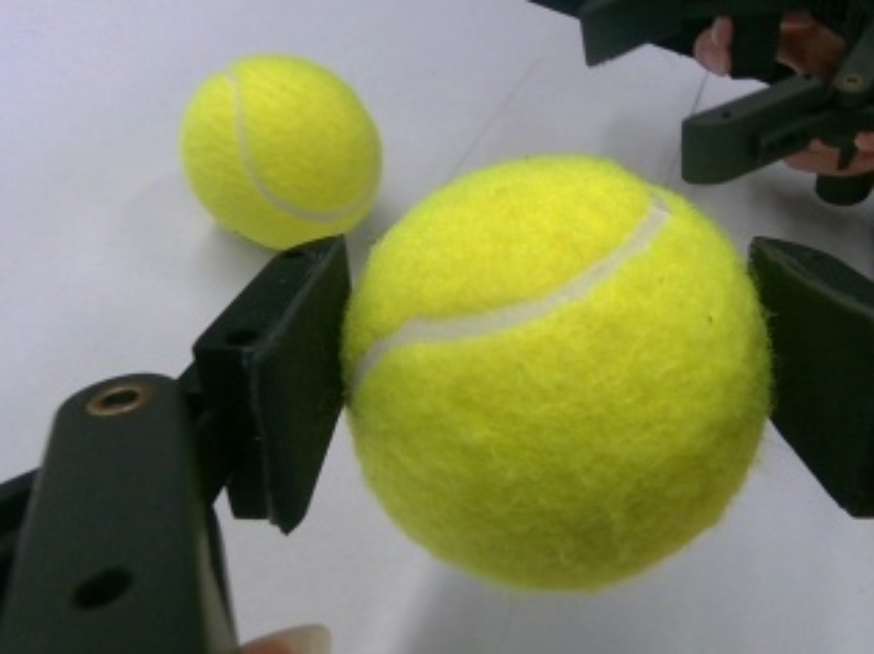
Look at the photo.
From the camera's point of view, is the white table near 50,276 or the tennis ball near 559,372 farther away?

Checking the tennis ball near 559,372 against the white table near 50,276, the farther from the camera turns out to be the white table.

